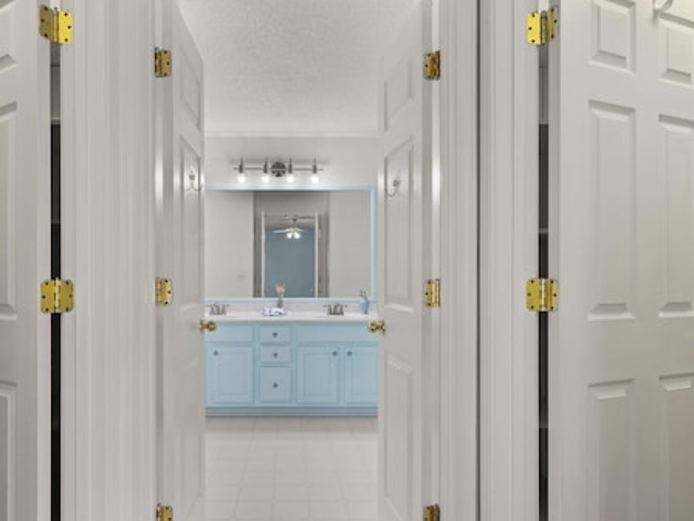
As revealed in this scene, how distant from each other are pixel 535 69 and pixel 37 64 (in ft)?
4.29

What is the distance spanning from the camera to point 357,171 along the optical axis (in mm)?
5319

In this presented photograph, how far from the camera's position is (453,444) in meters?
1.68

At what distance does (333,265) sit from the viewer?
5.31 metres

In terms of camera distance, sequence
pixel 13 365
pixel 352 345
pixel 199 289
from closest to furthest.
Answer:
1. pixel 13 365
2. pixel 199 289
3. pixel 352 345

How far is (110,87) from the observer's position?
1580mm

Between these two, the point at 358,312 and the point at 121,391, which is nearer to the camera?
the point at 121,391

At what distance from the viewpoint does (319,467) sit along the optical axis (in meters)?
3.45

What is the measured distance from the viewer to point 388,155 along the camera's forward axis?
2356 mm

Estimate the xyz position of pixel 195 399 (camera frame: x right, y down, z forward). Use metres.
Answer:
(-0.60, 0.55, 2.21)

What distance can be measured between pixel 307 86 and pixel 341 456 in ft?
8.17

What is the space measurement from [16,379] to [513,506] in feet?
4.55

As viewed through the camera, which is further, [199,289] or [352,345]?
[352,345]

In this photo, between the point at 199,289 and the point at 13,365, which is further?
the point at 199,289

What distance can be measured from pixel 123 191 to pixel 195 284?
0.67 metres

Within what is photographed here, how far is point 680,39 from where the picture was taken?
1755 millimetres

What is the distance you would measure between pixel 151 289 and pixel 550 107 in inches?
48.3

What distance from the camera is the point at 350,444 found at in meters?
3.97

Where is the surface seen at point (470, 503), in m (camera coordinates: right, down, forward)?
(0.36, 0.71, 1.63)

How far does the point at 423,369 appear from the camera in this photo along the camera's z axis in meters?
1.87

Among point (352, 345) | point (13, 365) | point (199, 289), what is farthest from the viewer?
point (352, 345)

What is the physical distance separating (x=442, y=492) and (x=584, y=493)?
0.41 m

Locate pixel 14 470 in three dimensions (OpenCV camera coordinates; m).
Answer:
(-0.90, 0.57, 1.48)
